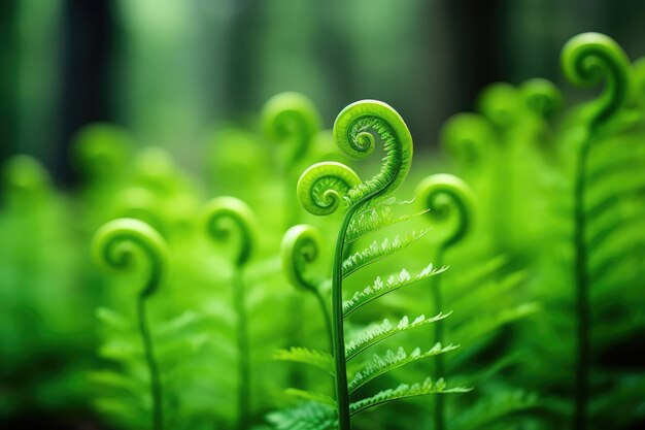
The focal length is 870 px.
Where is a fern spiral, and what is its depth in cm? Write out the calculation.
Location: (299, 262)
Edges: (294, 226), (330, 337)
Size in pixels = √((330 - 294)² + (337 - 226)²) = 117 px
True size ≈ 5.8 cm
Depth = focal length × true size / size in pixels = 870 × 5.8 / 117 = 43.1 cm
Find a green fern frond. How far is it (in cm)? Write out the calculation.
Location: (404, 394)
Edges: (349, 405), (471, 389)
Size in pixels = √((471 - 349)² + (405 - 389)²) = 123 px
True size ≈ 5.7 cm
Depth = focal length × true size / size in pixels = 870 × 5.7 / 123 = 40.3 cm
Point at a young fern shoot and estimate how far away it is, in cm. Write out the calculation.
Location: (293, 136)
Edges: (290, 92), (292, 225)
Size in pixels = √((292 - 290)² + (225 - 92)²) = 133 px
True size ≈ 8.4 cm
Depth = focal length × true size / size in pixels = 870 × 8.4 / 133 = 54.9 cm
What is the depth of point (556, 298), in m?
0.547
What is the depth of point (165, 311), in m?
0.635
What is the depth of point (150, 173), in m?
0.712
